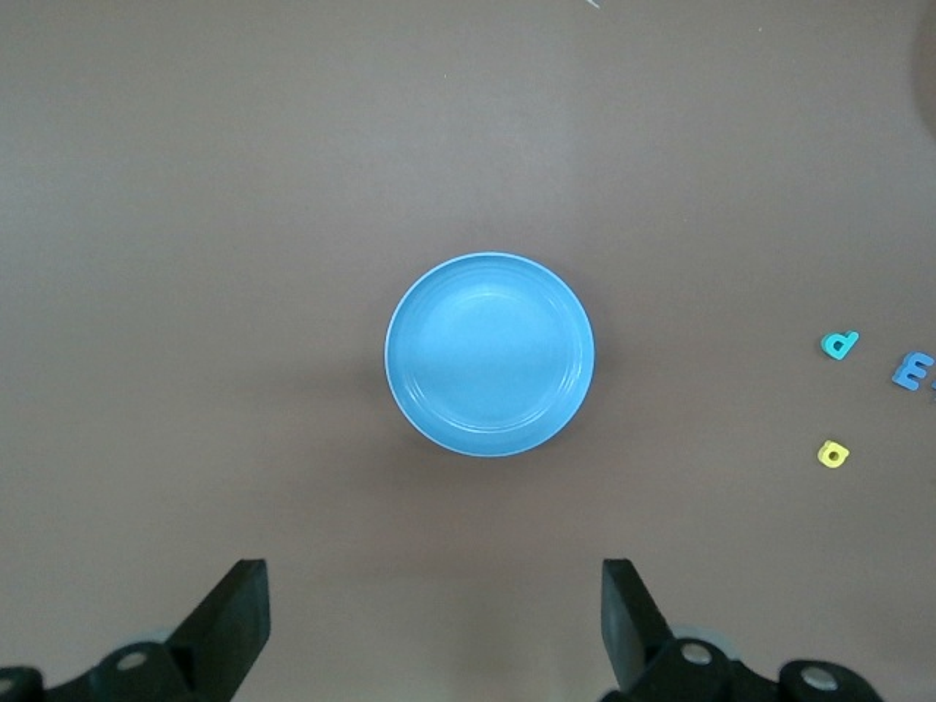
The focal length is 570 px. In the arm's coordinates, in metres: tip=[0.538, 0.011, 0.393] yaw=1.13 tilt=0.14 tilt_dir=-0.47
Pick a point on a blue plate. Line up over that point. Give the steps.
Blue plate: at (489, 354)
Where the gripper would land: (463, 329)
Offset right in the image ≈ 0.024 m
Offset up in the image ≈ -0.025 m
Image right, in the arm's axes = (cos(yaw), sin(yaw)) = (cos(1.13), sin(1.13)) = (0.427, 0.904)
Image up, in the arm's axes = (-sin(yaw), cos(yaw)) = (-0.904, 0.427)
Move = offset right · image right + offset up · image up = 0.024 · (0.427, 0.904) + (-0.025) · (-0.904, 0.427) = (0.033, 0.011) m
New position = tip + move = (0.538, 0.011) + (0.033, 0.011) = (0.571, 0.022) m
Length of the move = √(0.033² + 0.011²) = 0.035 m
Lined up to begin with (within 0.02 m)? 0.035 ≥ 0.02, so no
